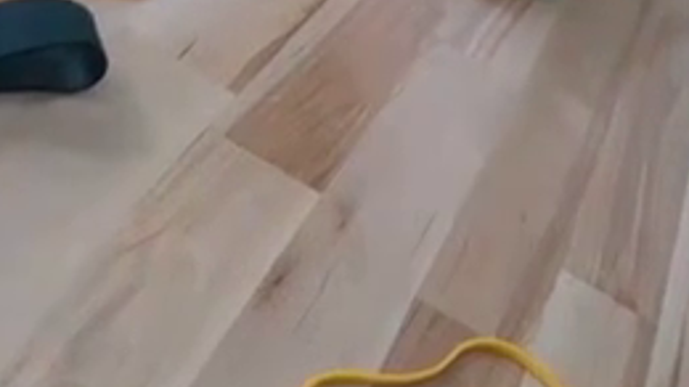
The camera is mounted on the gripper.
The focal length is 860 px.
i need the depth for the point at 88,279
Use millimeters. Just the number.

247

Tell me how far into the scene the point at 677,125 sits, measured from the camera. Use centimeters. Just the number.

41

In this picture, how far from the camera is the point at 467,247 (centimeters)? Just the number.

30

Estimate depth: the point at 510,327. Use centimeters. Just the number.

29

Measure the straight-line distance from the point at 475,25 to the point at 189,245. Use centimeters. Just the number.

19

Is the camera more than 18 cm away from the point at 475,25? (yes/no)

yes

